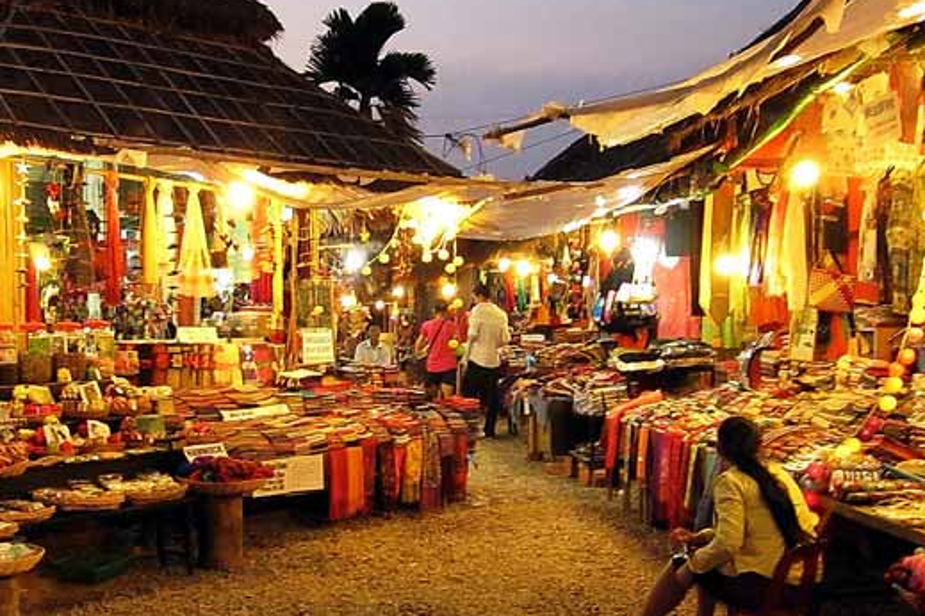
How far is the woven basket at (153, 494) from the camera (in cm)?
721.7
